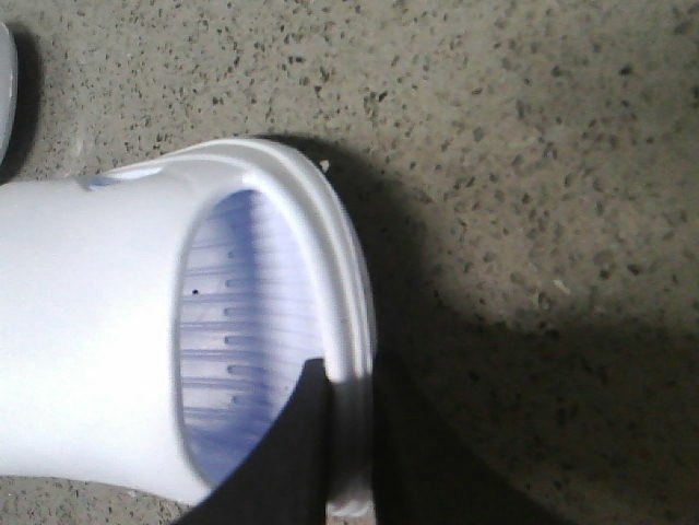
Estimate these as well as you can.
Q: Which is the closer of the two, the point at (45, 305) or the point at (318, 257)?
A: point at (318, 257)
Q: Seen from the camera, which is farther off, the point at (422, 462) or the point at (271, 39)?
A: point at (271, 39)
Q: If I'm looking through this camera, how far away is the point at (528, 178)? (in centimeters) Number only.
A: 12.4
Q: Distance of the point at (394, 315) from the lens? (in centimeters) Number only.
A: 14.3
Q: Using depth, how far is the point at (318, 257) from the point at (45, 305)? (in centimeters) Number only.
A: 7.7
Q: Length of the straight line joining the point at (394, 315) and the point at (528, 178)? (in centimeters) Number only.
A: 4.9
Q: Let me know the depth of the point at (164, 491). (in centimeters) Number only.
A: 13.4
